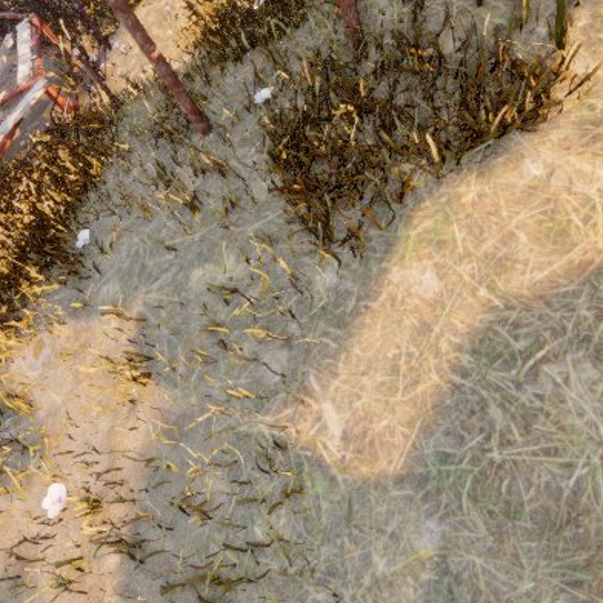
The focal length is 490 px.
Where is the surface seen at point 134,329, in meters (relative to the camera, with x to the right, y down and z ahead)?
(-1.85, 0.34, 5.43)

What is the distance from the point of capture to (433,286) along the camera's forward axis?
4.07 metres

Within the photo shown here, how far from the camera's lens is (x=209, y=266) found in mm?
5316

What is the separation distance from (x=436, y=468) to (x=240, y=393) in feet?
6.18

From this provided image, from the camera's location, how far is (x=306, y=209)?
5.01m

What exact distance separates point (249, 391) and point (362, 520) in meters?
1.54

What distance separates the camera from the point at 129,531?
4210mm

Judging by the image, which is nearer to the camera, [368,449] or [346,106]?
[368,449]

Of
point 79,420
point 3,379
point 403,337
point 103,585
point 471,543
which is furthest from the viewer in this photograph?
point 3,379

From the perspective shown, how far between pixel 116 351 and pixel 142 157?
9.04ft

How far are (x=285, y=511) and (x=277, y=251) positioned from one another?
2.45 meters

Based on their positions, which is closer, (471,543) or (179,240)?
(471,543)

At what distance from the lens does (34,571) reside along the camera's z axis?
4775 mm

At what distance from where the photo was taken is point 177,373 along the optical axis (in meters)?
4.64

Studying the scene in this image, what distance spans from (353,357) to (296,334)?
516 mm

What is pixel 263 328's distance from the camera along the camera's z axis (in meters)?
4.64

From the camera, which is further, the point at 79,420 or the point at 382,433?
the point at 79,420

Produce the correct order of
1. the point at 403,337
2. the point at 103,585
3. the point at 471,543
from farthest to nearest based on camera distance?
the point at 103,585, the point at 403,337, the point at 471,543

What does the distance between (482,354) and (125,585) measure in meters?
3.72

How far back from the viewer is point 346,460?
12.3ft

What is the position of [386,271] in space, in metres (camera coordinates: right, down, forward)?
(0.74, -0.24, 4.31)

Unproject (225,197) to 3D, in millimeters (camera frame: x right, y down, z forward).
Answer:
(-863, -1145, 5678)

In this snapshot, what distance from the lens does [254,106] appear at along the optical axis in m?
6.23
